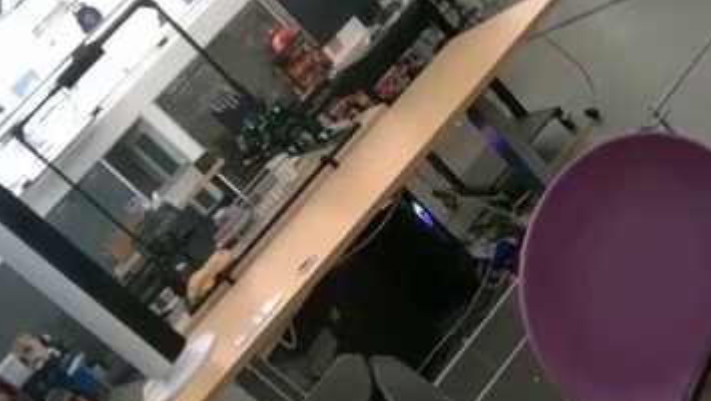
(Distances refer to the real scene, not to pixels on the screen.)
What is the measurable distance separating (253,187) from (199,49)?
2.564 ft

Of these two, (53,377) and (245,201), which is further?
(53,377)

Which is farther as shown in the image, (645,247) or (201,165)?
(201,165)

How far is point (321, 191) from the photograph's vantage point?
2404mm

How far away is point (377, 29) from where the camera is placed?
2919 mm

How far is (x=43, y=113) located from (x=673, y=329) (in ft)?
9.95

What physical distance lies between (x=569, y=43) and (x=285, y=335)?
8.728 feet

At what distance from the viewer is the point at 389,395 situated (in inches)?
3.38

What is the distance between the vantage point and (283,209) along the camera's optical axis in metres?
2.56

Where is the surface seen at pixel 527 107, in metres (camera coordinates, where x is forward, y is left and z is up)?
(3.609, -0.911, 0.488)

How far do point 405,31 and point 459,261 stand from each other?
1.02 m

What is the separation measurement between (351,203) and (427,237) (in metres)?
0.72

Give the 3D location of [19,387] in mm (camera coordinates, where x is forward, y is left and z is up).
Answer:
(4860, 2685, -1484)

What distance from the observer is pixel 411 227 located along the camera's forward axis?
8.550ft

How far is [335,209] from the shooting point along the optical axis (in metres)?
2.07

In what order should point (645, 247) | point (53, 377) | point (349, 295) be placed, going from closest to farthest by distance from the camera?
point (645, 247) < point (349, 295) < point (53, 377)

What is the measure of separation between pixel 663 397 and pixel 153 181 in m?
2.86

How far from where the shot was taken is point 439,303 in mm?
2643

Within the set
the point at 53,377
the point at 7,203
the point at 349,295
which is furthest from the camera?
the point at 53,377

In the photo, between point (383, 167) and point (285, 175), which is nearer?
point (383, 167)

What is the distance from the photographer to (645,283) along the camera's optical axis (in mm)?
445

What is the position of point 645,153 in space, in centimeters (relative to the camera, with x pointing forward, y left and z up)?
(44.0, -18.8, 2.9)

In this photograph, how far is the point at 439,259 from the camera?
2.63 metres
